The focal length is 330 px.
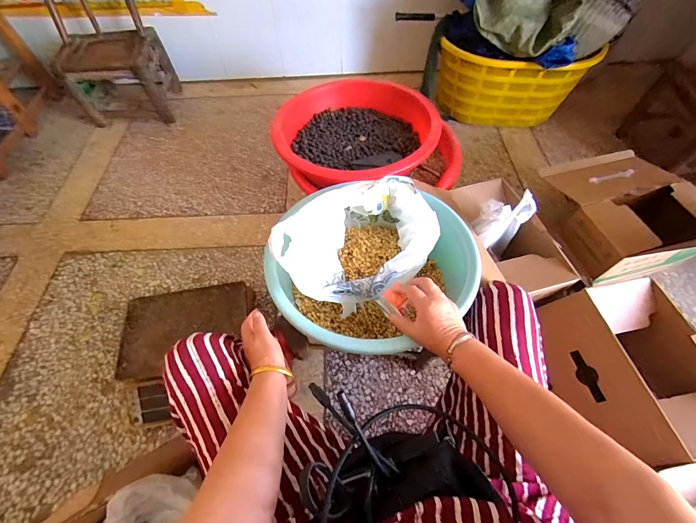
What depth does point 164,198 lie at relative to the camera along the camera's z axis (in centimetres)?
131.4

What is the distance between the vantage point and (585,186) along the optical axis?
1.063m

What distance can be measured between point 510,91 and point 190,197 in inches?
54.94

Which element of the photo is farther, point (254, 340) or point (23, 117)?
point (23, 117)

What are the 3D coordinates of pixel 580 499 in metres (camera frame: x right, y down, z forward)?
(0.214, 0.219, 0.300)

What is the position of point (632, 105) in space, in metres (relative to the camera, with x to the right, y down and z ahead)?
(1.501, -0.822, 1.716)

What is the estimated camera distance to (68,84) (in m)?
1.436

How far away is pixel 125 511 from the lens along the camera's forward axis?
584mm

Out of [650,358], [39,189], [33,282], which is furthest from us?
[39,189]

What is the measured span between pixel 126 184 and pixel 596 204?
5.649ft

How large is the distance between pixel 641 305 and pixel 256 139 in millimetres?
1499

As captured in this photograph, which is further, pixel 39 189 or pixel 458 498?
pixel 39 189

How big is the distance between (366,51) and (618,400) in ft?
5.874

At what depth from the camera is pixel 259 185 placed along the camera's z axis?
4.400 ft

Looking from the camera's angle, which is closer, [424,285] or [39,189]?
[424,285]

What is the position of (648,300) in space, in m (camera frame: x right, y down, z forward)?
(0.764, 0.098, 0.828)

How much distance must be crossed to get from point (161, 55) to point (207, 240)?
100.7 cm

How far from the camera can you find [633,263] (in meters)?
0.962

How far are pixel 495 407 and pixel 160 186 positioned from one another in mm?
1437

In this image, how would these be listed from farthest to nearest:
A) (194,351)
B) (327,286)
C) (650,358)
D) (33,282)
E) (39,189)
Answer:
1. (39,189)
2. (33,282)
3. (650,358)
4. (327,286)
5. (194,351)

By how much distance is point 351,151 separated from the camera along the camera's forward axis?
1.047m

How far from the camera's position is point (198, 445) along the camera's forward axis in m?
0.431

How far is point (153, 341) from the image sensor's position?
0.902 metres
